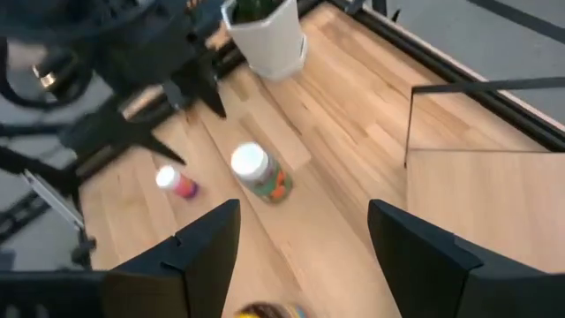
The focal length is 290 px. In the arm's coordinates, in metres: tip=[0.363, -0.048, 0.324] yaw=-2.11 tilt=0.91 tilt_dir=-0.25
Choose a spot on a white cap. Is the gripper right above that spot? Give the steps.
White cap: at (250, 158)
Going straight down, the gripper lands at: (372, 285)
Error right in the picture ≈ -0.132 m
Error up in the picture ≈ 0.156 m
Picture right, in the arm's axes = (cos(yaw), sin(yaw)) = (cos(-2.11), sin(-2.11)) = (-0.513, -0.858)
Picture up, in the arm's axes = (-sin(yaw), cos(yaw)) = (0.858, -0.513)
Move = error right × picture right + error up × picture up = -0.132 × (-0.513, -0.858) + 0.156 × (0.858, -0.513) = (0.202, 0.033) m
Goal = tip + move = (0.363, -0.048) + (0.202, 0.033) = (0.565, -0.015) m
Distance to move = √(0.202² + 0.033²) = 0.205 m
Lined up (within 0.02 m)? 0.205 ≥ 0.02, so no
